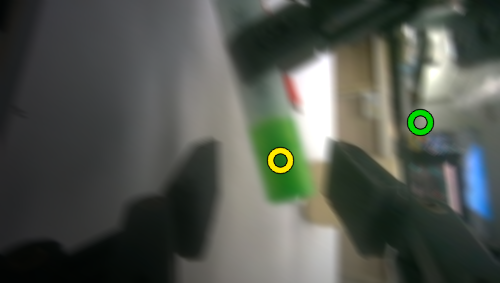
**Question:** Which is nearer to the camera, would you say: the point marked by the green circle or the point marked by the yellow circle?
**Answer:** the point marked by the yellow circle

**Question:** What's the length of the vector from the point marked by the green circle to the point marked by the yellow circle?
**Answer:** approx. 143.9 inches

